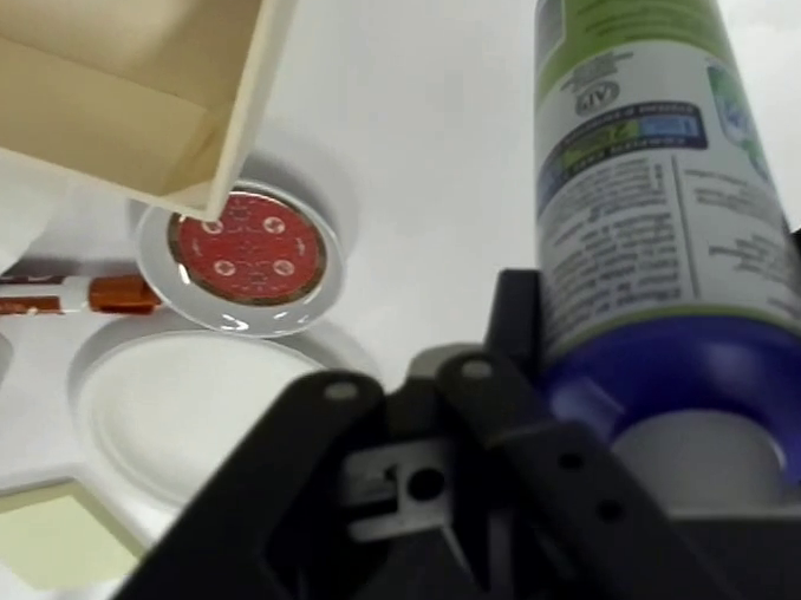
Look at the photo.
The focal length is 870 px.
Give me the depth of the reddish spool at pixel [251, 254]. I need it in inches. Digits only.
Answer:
14.2
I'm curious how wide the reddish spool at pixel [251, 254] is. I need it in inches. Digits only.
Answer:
2.6
